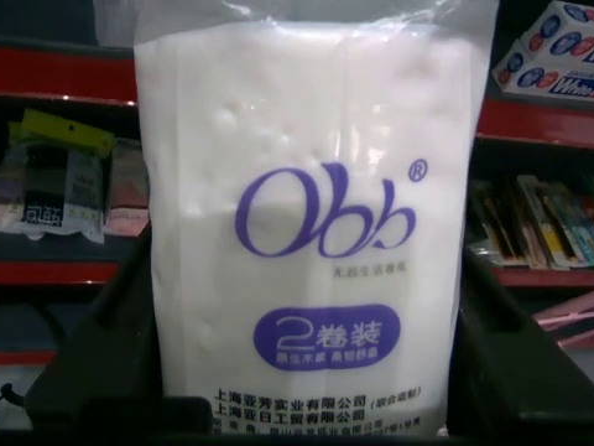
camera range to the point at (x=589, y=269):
90.8 cm
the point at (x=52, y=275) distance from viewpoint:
66.7 cm
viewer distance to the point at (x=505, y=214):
92.8 cm
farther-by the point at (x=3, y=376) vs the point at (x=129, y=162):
13.5 cm
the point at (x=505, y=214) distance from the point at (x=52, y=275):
91.9 cm
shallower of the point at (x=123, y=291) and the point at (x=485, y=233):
the point at (x=123, y=291)
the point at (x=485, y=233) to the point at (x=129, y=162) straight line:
75.0 cm
